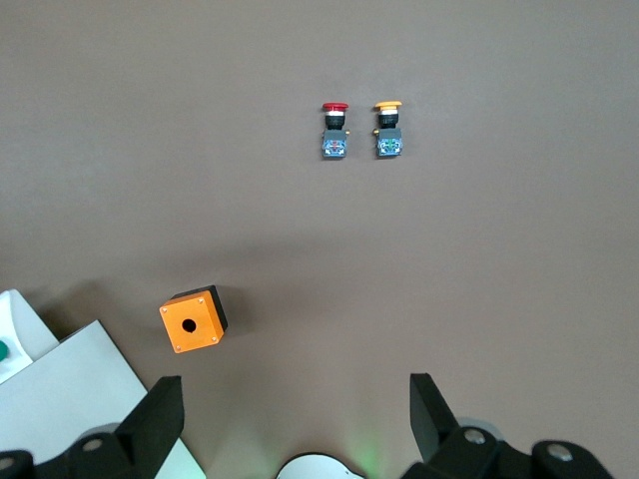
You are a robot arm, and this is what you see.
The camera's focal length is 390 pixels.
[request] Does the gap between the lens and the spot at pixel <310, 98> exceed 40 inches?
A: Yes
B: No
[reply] B
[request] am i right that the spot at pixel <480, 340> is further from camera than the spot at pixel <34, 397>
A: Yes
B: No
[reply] A
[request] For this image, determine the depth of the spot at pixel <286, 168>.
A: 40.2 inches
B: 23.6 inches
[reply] B
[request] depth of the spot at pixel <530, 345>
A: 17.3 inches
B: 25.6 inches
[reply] B
